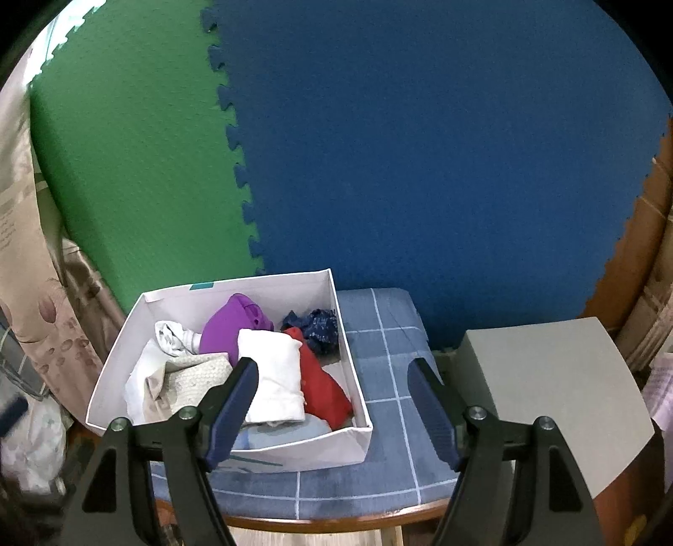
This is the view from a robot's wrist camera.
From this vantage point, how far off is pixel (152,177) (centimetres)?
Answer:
38.8 cm or so.
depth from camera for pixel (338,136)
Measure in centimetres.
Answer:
Maybe 35.0 cm.
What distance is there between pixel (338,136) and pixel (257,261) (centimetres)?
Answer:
My estimate is 29.1 cm.
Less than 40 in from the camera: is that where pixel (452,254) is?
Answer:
Yes
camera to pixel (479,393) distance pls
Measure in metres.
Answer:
0.362 m from the camera.
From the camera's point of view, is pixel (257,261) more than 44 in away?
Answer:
No
